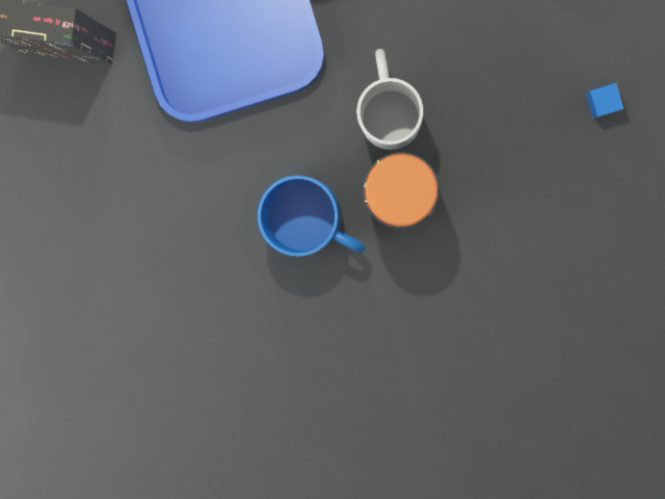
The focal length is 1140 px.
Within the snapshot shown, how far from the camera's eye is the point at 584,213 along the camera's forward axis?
1256 mm

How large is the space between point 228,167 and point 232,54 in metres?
0.13

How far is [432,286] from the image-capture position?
1.27m

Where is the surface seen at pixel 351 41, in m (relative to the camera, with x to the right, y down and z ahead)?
(0.021, -0.230, 1.265)

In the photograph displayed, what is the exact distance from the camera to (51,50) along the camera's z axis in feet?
3.98

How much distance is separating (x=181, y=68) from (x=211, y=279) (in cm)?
23.8

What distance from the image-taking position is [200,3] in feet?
4.17

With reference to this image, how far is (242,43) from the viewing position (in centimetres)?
126.9

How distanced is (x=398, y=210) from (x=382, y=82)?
136 millimetres

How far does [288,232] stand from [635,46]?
43.0 centimetres

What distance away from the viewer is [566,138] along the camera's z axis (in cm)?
125.4

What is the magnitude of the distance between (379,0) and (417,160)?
0.740 feet

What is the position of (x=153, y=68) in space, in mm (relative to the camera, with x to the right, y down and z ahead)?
(-197, -199, 1255)

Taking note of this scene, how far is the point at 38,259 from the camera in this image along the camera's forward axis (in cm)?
129.5

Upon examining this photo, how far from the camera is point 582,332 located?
1260 mm

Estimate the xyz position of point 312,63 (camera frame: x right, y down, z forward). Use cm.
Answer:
(-2.2, -20.5, 126.5)

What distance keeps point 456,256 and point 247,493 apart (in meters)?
0.36

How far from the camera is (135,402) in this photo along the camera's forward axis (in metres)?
1.29
